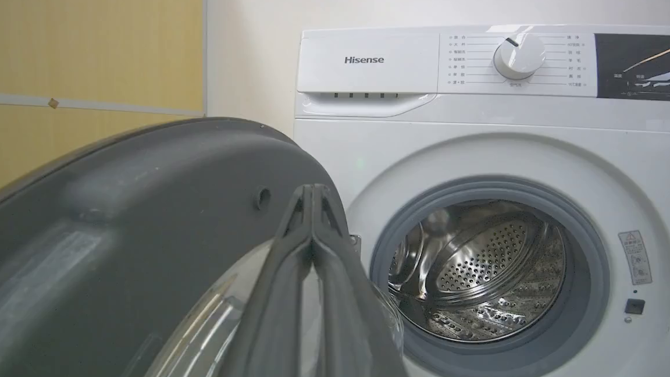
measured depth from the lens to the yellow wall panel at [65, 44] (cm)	54
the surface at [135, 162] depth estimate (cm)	15
